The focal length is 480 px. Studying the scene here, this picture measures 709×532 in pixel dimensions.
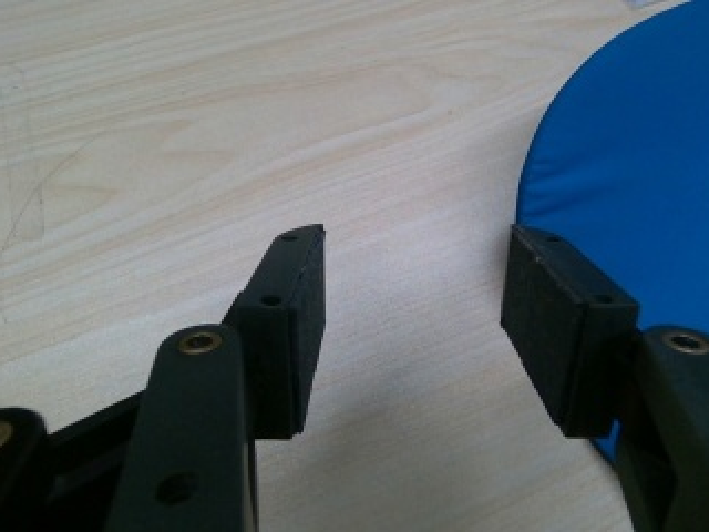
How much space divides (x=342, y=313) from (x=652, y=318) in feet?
0.29

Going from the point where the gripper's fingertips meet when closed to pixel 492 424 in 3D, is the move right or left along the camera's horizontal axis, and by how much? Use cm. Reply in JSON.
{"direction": "right", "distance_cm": 1.9}

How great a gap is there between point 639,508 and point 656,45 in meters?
0.12

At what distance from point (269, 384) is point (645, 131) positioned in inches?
4.85

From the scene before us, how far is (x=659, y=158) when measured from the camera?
0.13 meters

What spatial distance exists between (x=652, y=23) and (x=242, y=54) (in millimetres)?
146

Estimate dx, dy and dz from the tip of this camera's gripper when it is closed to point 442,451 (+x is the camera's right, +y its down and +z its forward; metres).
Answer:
(0.005, 0.045, 0.011)

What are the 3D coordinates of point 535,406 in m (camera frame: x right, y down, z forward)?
(0.048, 0.038, 0.125)

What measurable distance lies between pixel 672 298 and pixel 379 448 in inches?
3.58

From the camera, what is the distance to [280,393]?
8.2 centimetres

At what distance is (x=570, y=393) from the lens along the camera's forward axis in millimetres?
76

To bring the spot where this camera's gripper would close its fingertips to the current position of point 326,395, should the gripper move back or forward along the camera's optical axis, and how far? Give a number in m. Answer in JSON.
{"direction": "forward", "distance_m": 0.020}

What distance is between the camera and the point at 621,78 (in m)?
0.13

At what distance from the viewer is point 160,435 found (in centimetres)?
5.8

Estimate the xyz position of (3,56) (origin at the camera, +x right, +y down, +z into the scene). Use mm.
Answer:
(-142, -85, 204)

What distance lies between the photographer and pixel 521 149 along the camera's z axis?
0.17 metres

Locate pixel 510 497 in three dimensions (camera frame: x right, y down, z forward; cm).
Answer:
(3.9, 5.7, 11.5)

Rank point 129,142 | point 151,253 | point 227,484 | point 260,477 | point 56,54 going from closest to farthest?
point 227,484 < point 260,477 < point 151,253 < point 129,142 < point 56,54

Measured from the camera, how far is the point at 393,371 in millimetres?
132

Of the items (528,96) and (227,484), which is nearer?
(227,484)

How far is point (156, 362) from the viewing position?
7.0 cm

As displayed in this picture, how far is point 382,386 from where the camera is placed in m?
0.13

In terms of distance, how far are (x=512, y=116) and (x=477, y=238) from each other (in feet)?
0.18

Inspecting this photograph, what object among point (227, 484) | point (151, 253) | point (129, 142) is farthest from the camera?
point (129, 142)

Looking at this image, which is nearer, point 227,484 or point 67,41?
point 227,484

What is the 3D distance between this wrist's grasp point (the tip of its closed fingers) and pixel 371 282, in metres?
0.04

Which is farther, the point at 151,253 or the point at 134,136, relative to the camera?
the point at 134,136
